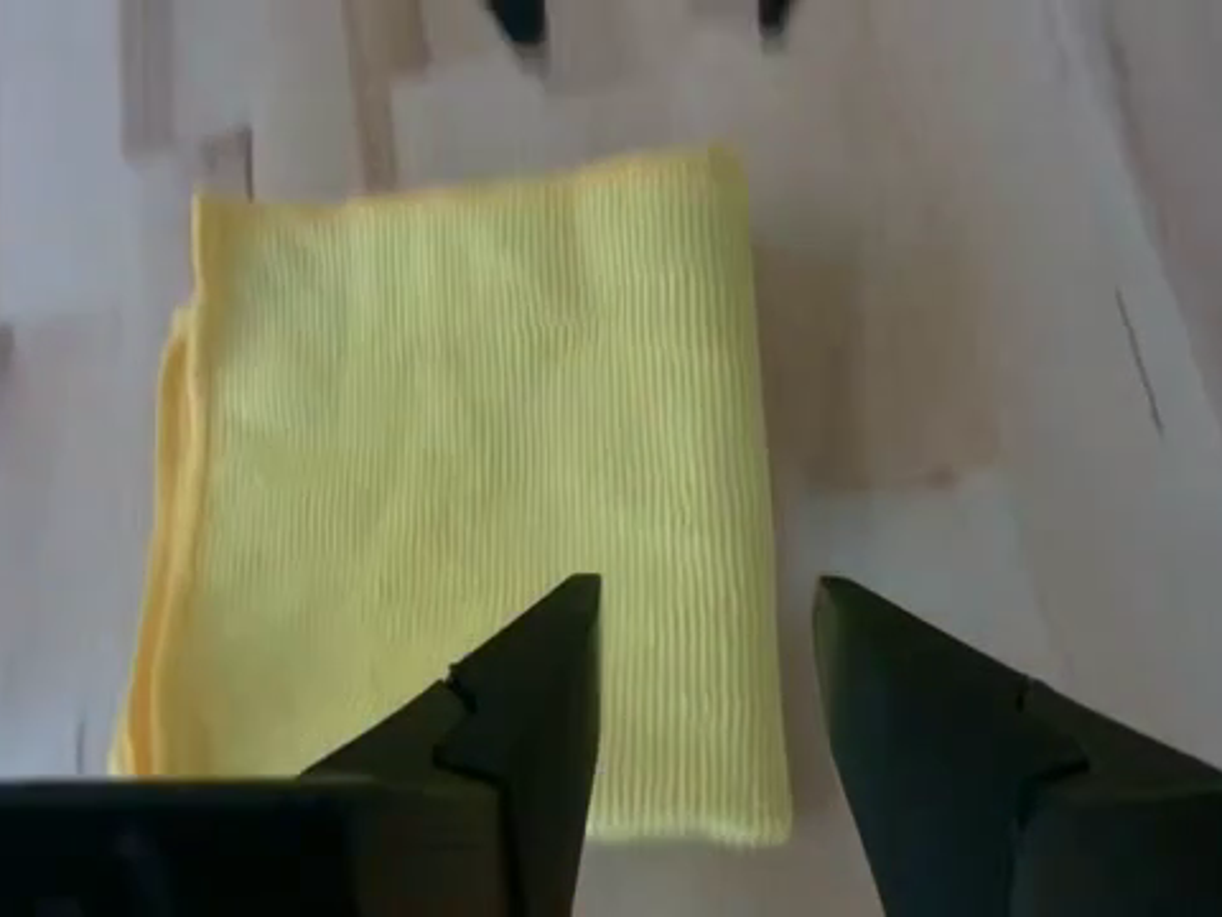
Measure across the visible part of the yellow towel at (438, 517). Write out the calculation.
Actual span ≈ 14.6 cm
Endpoints: (153, 538), (767, 495)
Span in the image = √((767 - 153)² + (538 - 495)²) = 616 px
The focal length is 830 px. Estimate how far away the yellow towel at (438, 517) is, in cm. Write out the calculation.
Distance = focal length · actual span / span in the image = 830 · 14.6 / 616 = 19.7 cm
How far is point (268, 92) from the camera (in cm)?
24.0
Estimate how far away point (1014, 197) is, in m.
0.192
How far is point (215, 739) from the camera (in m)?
0.180
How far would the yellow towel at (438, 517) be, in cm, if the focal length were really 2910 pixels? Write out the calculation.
Distance = focal length · actual span / span in the image = 2910 · 14.6 / 616 = 69.0 cm
